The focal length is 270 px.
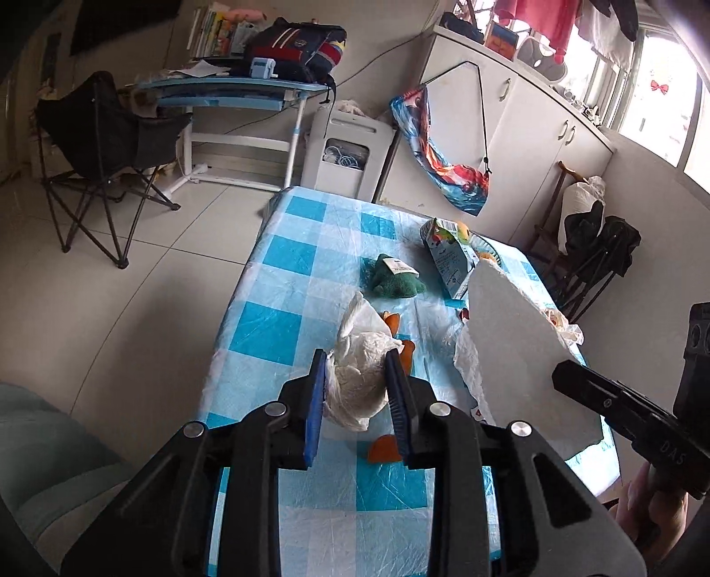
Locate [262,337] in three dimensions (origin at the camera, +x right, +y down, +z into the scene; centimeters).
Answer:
(-7.8, 4.1, 22.2)

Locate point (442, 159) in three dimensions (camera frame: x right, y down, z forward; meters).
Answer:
(0.392, -0.566, 1.060)

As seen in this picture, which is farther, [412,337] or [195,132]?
[195,132]

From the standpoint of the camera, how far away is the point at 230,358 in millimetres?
198

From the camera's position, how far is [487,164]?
3.461ft

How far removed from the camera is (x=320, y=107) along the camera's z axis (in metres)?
0.957

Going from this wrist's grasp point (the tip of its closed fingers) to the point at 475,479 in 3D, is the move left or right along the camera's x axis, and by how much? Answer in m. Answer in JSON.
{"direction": "right", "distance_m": 0.028}

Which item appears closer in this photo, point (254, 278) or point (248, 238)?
point (254, 278)

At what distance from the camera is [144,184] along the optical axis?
978 mm

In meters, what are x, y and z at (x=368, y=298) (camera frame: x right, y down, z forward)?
(0.016, 0.010, 0.292)

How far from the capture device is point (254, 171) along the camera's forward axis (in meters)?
1.352

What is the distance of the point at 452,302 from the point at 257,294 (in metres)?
0.230

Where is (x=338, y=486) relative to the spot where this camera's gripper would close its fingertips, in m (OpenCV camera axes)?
(-0.010, 0.100, 0.020)

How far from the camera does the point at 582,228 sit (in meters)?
0.836

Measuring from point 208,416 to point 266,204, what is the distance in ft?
3.813

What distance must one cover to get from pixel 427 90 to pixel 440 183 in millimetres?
430

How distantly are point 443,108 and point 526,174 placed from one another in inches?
21.41

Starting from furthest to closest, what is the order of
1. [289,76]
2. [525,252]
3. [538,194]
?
[525,252], [538,194], [289,76]

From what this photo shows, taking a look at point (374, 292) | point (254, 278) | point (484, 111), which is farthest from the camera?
point (484, 111)

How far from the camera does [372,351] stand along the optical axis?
0.115 metres

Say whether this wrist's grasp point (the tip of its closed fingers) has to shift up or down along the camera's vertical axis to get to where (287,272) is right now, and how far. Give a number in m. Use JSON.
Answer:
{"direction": "up", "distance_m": 0.051}

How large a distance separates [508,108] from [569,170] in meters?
0.471

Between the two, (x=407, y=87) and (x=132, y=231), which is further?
(x=407, y=87)

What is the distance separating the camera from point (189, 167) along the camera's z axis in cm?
116.3

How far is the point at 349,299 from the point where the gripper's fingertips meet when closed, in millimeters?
155

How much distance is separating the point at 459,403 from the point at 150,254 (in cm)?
102.9

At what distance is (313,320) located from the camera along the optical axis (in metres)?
0.252
